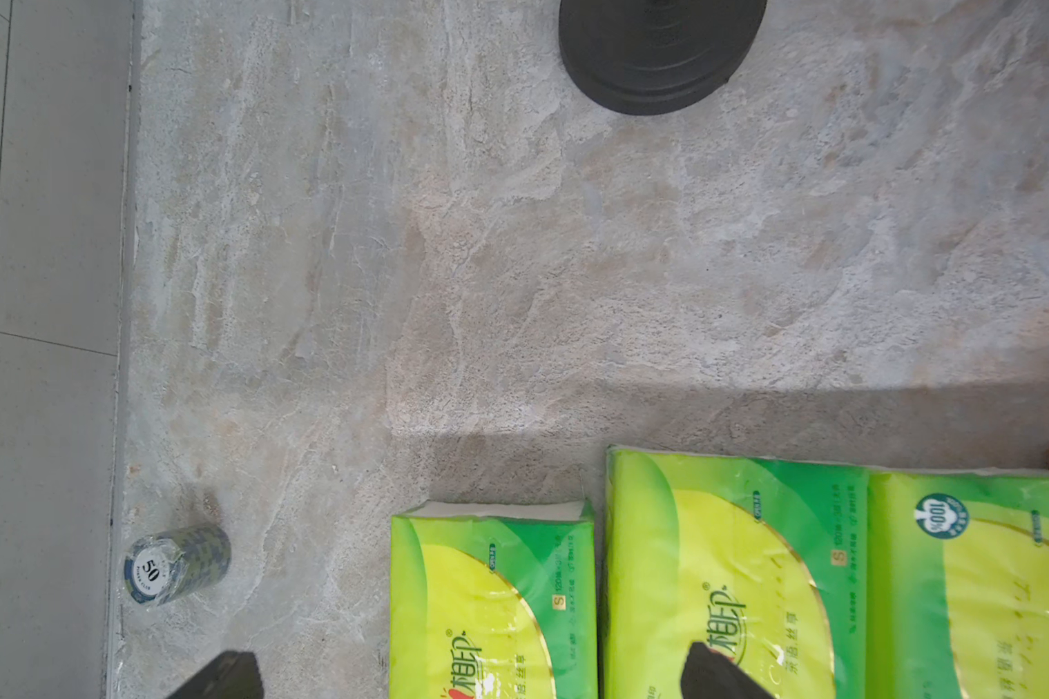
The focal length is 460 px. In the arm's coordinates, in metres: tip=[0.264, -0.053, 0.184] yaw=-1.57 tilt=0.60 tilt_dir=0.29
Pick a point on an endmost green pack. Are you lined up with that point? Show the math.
Endmost green pack: pixel (494, 611)
Where the gripper would land, going straight down: (521, 557)
Error right in the image ≈ -0.012 m
Error up in the image ≈ -0.022 m
Image right, in the arm's axes = (cos(yaw), sin(yaw)) = (cos(-1.57), sin(-1.57)) = (0.001, -1.000)
Image up, in the arm's axes = (-sin(yaw), cos(yaw)) = (1.000, 0.001)
Move = error right × image right + error up × image up = -0.012 × (0.001, -1.000) + (-0.022) × (1.000, 0.001) = (-0.022, 0.012) m
New position = tip + move = (0.264, -0.053) + (-0.022, 0.012) = (0.242, -0.041) m
Distance to move = √((-0.022)² + 0.012²) = 0.025 m
Lined up (within 0.02 m)? 0.025 ≥ 0.02, so no
